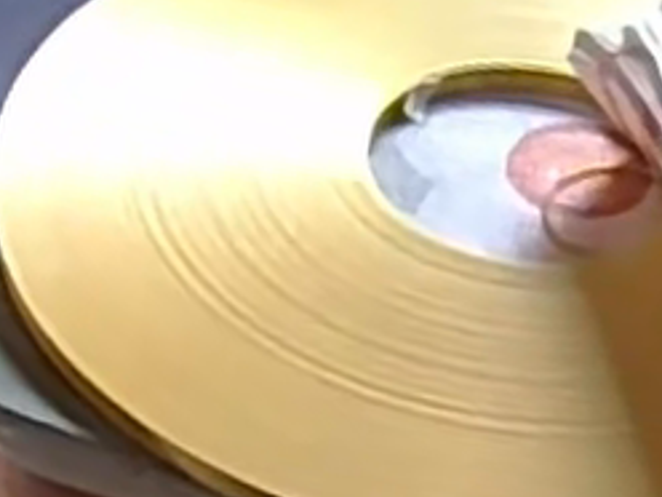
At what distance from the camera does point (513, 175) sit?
694 millimetres

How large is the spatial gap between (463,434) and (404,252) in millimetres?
93

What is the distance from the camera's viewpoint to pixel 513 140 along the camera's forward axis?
0.71 metres

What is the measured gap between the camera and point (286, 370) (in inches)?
23.46

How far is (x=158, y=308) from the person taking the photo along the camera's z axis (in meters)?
0.61

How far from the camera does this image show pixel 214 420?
58.0cm

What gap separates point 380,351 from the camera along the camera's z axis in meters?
0.60

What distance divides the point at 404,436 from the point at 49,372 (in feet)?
0.38

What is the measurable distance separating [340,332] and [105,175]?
4.38 inches

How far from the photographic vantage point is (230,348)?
603mm

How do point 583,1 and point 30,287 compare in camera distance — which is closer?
point 30,287

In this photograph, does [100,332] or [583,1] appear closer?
[100,332]

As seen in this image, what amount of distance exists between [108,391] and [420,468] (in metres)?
0.10

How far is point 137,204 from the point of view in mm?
651

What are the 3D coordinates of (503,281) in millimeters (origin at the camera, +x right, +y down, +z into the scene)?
(59, 11, 633)

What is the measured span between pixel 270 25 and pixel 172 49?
44 mm

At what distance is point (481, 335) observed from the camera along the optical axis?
0.61 meters

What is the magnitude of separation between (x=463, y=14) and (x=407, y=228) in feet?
0.43

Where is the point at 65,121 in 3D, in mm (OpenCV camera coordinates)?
(-97, -47, 681)

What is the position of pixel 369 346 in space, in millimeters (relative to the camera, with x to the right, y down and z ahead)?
(13, 32, 605)
